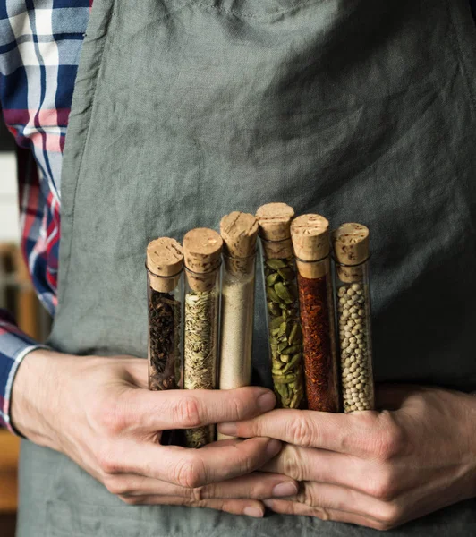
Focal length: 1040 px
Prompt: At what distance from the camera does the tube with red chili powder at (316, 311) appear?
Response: 0.607 metres.

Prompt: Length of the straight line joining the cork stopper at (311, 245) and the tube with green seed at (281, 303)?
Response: 0.051 metres.

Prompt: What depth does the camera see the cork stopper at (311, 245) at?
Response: 0.584 metres.

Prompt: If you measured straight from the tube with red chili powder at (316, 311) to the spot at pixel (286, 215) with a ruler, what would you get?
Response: 0.059 metres.

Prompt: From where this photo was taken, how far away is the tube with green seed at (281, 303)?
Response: 0.620 metres.

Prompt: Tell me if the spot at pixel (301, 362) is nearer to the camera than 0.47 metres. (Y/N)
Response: N.

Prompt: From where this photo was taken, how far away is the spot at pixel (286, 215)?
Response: 0.599 metres.

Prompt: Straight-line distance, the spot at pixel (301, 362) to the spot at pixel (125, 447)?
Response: 0.122 metres.

